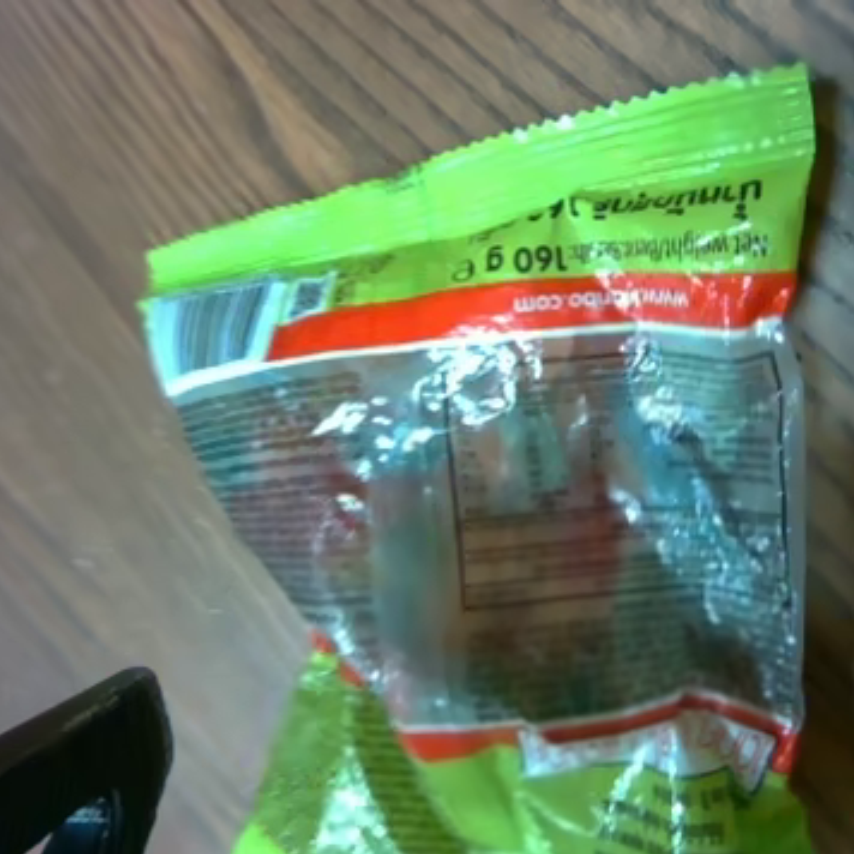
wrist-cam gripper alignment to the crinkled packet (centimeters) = 1 to the left, 3 up
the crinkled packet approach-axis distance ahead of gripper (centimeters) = 5
